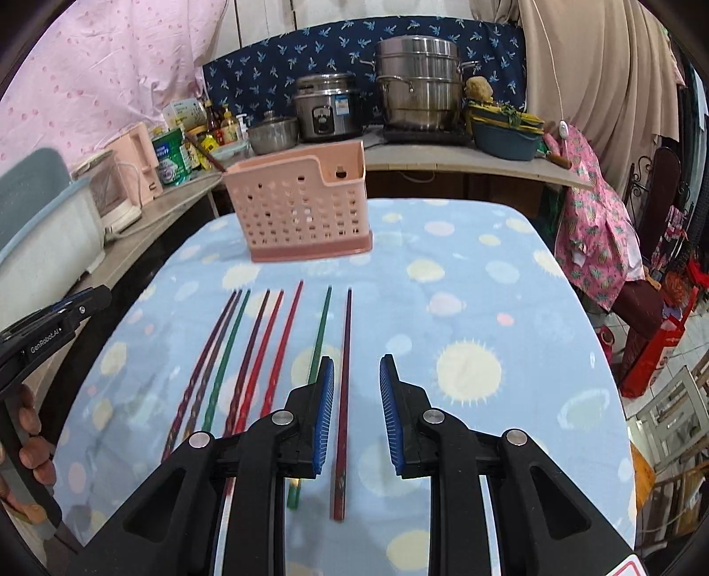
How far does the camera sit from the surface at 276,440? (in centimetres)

6.7 cm.

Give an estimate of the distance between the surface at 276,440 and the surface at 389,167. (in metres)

0.649 m.

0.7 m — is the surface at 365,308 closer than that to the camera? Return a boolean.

True

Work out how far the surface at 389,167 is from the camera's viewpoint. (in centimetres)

60.4 cm.

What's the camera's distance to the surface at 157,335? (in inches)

11.9 in.

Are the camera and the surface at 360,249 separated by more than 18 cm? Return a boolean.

True

